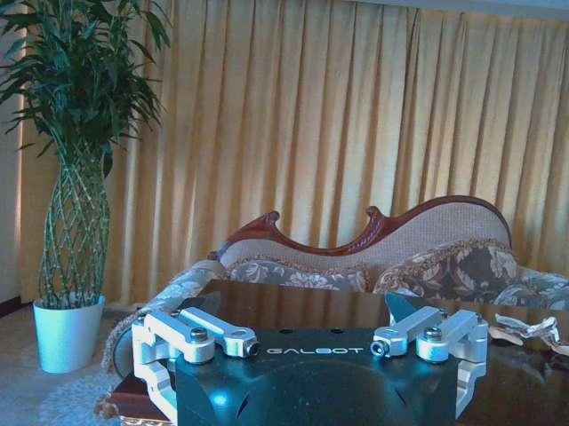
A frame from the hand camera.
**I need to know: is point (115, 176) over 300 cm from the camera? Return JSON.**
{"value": false}

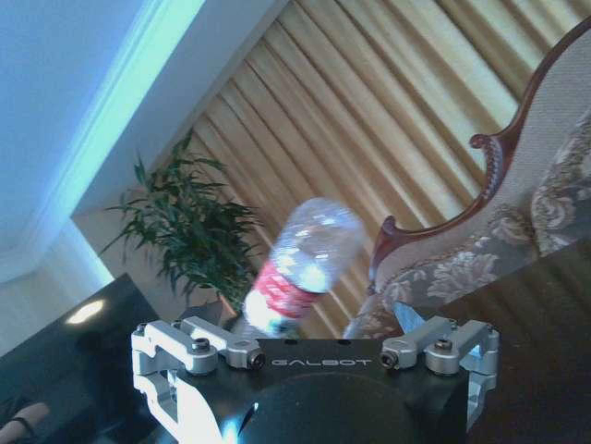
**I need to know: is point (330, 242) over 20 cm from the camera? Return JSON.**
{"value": true}

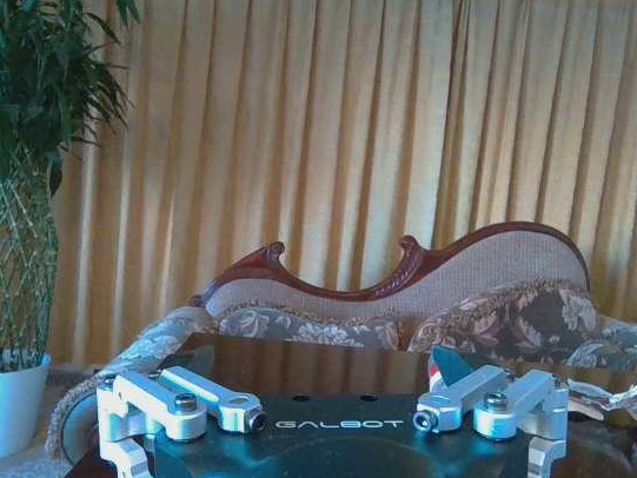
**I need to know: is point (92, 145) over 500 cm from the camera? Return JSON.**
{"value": false}

